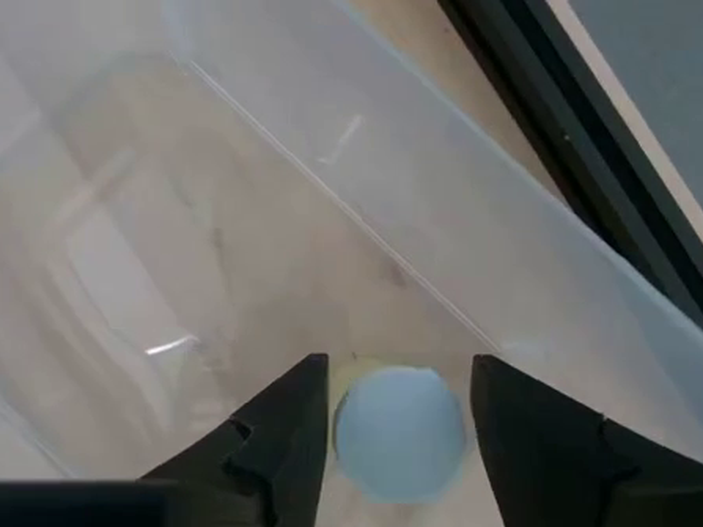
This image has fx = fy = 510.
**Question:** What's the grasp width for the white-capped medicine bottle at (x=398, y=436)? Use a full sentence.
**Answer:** For the white-capped medicine bottle at (x=398, y=436), the width is 0.025 metres.

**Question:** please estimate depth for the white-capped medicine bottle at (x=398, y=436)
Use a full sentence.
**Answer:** Judging by eye, the white-capped medicine bottle at (x=398, y=436) is 0.094 metres from the camera.

